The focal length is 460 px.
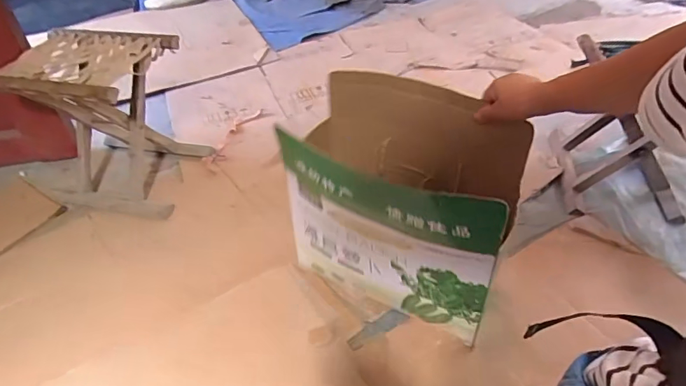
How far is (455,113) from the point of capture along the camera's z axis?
0.705 meters

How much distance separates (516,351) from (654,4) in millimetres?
1538

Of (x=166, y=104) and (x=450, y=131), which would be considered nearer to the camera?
(x=450, y=131)

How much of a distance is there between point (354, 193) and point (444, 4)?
1.453 meters

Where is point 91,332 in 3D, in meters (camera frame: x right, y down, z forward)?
(-0.452, 0.252, 0.829)

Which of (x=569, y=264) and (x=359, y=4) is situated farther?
(x=359, y=4)

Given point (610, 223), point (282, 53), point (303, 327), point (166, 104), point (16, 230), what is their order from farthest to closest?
point (282, 53)
point (166, 104)
point (16, 230)
point (610, 223)
point (303, 327)

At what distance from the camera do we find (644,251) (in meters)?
0.865

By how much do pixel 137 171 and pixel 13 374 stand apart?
0.510 metres

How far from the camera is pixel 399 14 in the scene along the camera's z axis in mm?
1788

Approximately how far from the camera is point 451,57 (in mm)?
1471

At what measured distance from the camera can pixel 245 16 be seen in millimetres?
1751

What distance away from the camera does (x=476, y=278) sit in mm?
622

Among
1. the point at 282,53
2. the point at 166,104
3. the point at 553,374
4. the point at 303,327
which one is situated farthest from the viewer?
the point at 282,53

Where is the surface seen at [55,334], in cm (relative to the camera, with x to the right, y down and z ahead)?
(-51.6, 25.4, 82.6)

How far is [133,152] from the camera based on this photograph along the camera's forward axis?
101.2 cm

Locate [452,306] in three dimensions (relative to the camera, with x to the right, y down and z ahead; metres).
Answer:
(0.164, 0.169, 0.689)

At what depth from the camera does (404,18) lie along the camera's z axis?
175.5 cm

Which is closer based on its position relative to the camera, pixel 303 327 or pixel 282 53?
pixel 303 327

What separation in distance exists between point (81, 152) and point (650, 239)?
123.7 cm

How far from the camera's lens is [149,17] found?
5.961ft

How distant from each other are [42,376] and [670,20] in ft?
6.710

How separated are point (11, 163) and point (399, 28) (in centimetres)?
127.5
